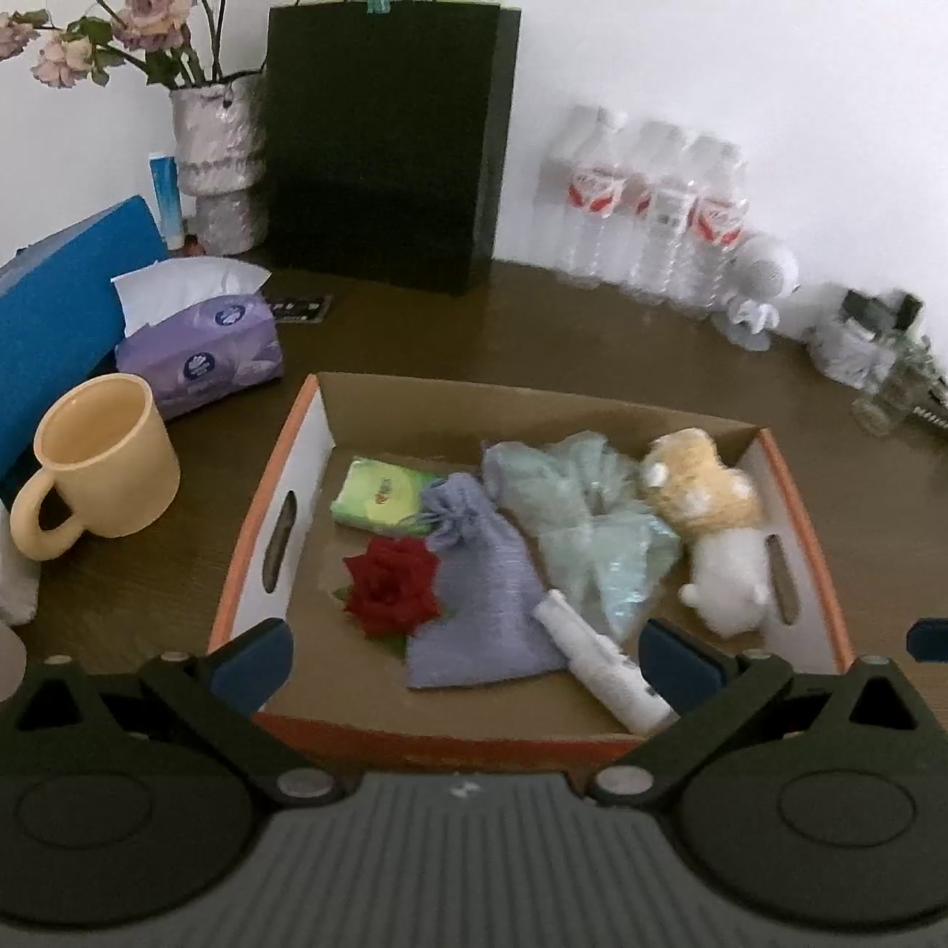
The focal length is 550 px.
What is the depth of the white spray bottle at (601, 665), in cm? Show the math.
Actual span ≈ 2.9 cm
Edges: (582, 685), (619, 649)
Span in pixels = sqrt((619 - 582)^2 + (685 - 649)^2) = 52 px
Distance = focal length * actual span / span in pixels = 550 * 2.9 / 52 = 30.7 cm
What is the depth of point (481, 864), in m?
0.046
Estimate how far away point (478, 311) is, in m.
0.565
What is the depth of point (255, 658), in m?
0.112
